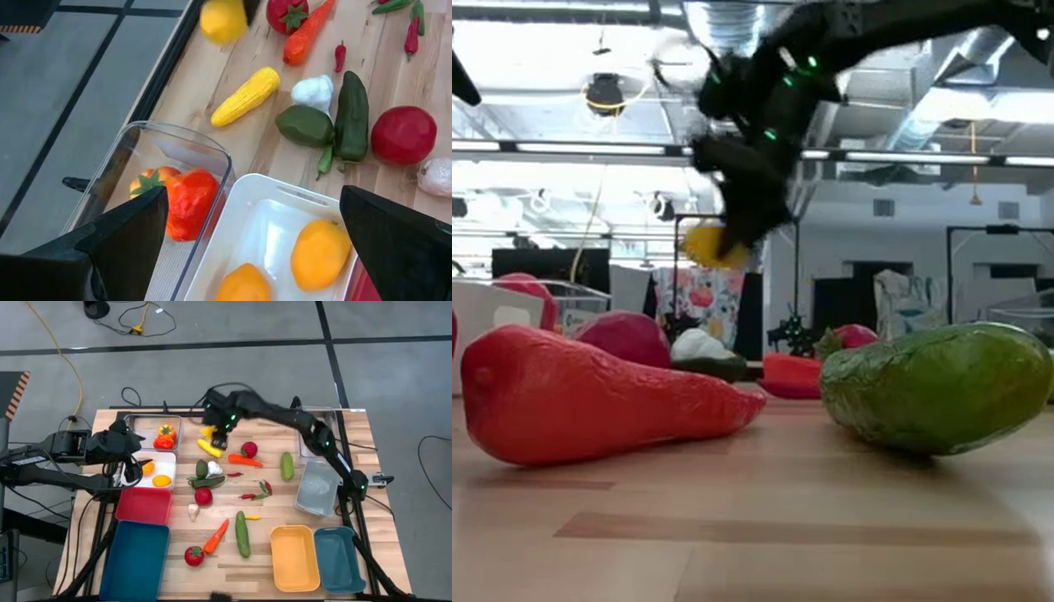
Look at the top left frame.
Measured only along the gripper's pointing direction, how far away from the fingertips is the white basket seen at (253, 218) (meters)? The white basket seen at (253, 218): 0.20 metres.
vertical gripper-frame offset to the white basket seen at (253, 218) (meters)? Moving 0.14 metres down aligns it.
